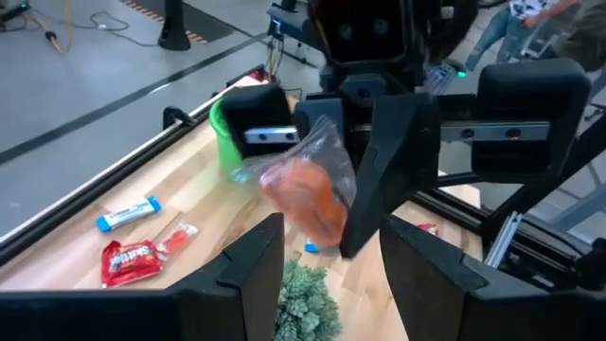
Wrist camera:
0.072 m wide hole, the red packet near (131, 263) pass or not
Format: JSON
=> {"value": true}
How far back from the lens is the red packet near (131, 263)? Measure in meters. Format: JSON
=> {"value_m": 0.46}
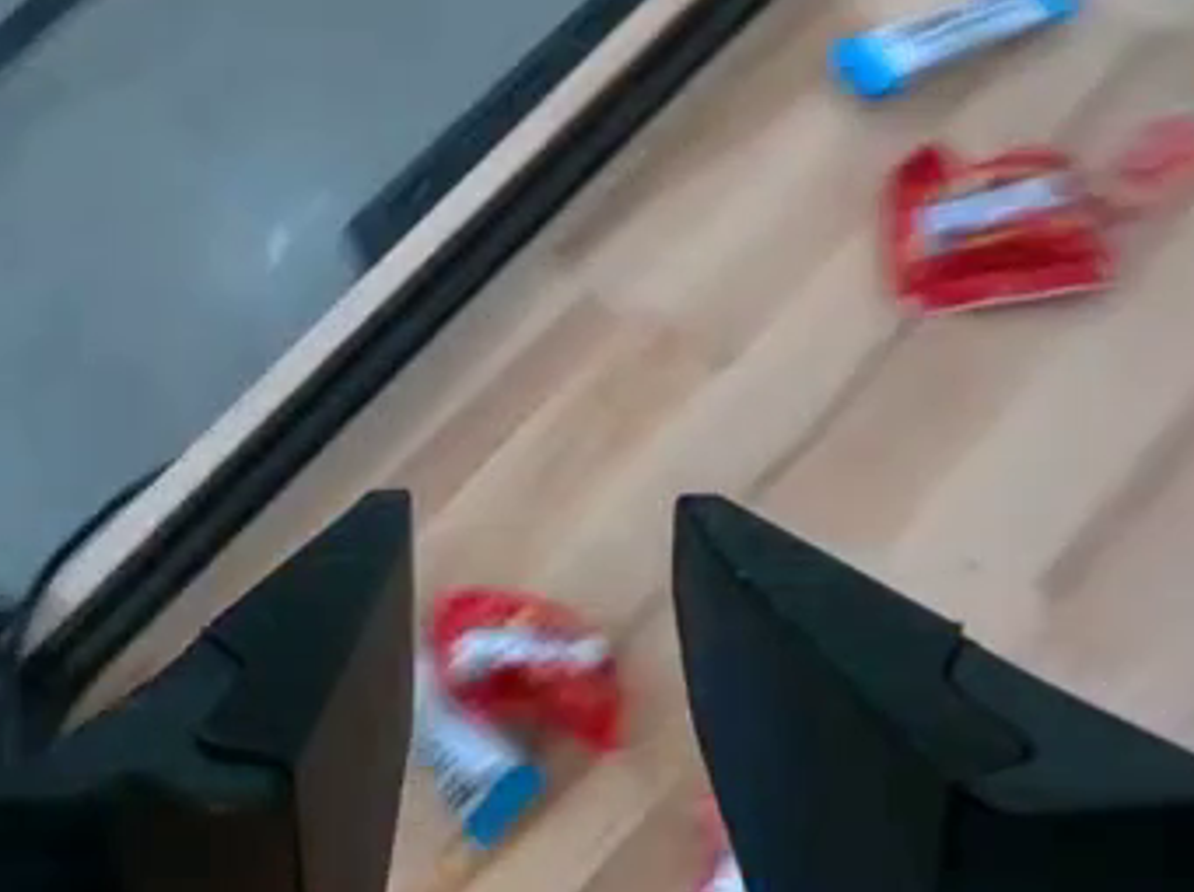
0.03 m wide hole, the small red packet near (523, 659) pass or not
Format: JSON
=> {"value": false}
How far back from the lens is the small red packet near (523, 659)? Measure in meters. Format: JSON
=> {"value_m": 0.39}
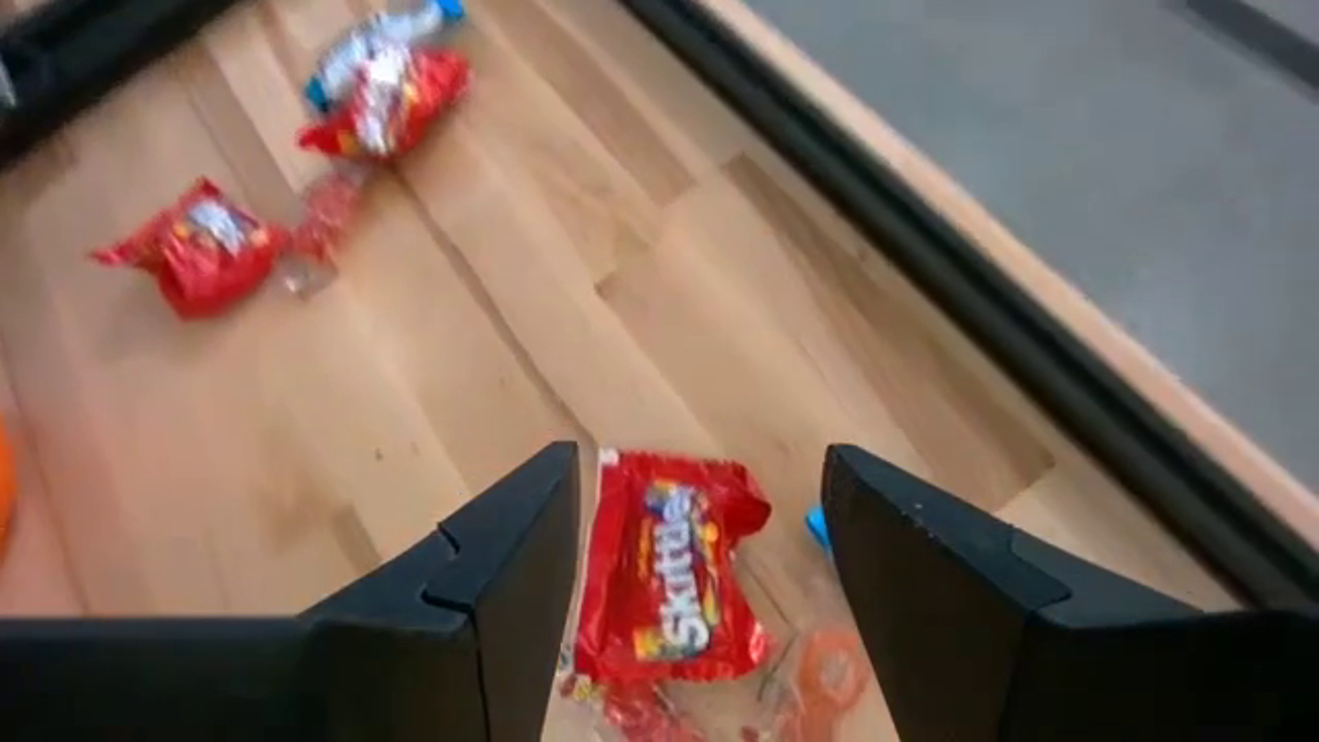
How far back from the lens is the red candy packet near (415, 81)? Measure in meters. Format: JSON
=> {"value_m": 0.31}
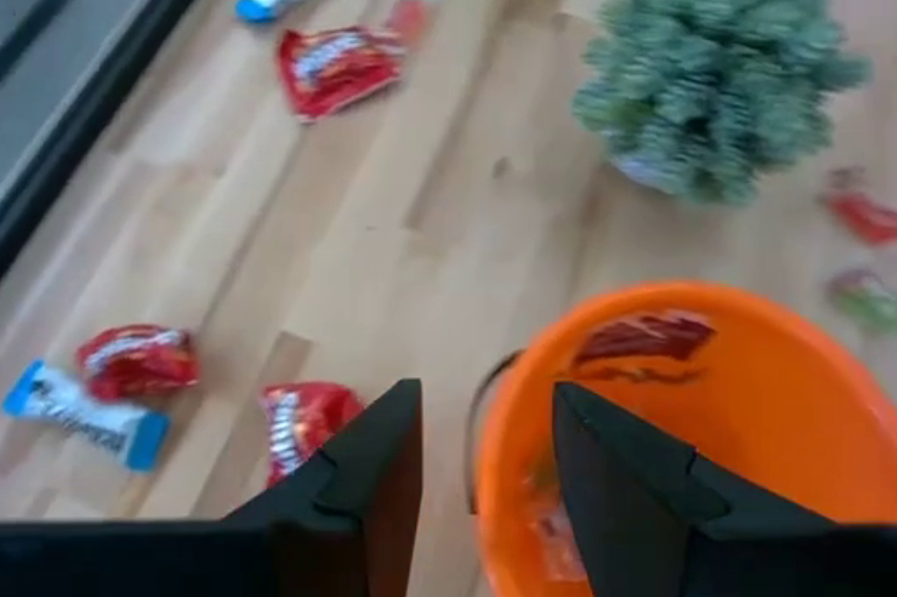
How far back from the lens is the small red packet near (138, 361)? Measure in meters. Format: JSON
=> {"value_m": 0.32}
